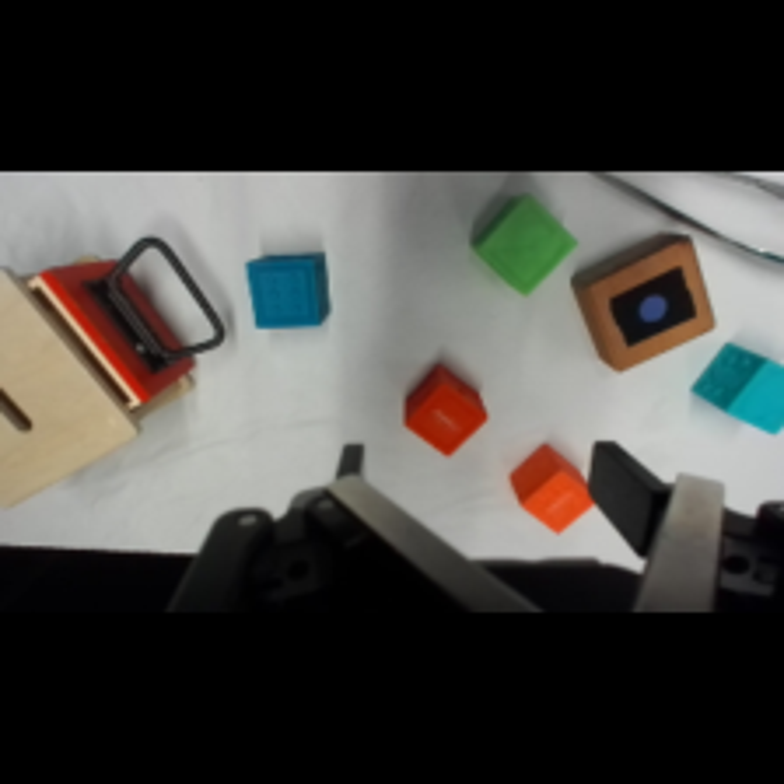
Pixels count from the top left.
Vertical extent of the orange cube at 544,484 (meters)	0.053
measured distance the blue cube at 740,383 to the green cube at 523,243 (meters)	0.234
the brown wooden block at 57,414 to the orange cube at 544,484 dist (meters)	0.420
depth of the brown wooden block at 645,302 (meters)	0.352
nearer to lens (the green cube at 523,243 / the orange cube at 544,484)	green cube
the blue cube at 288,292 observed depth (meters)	0.349
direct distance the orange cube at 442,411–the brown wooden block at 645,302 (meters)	0.191
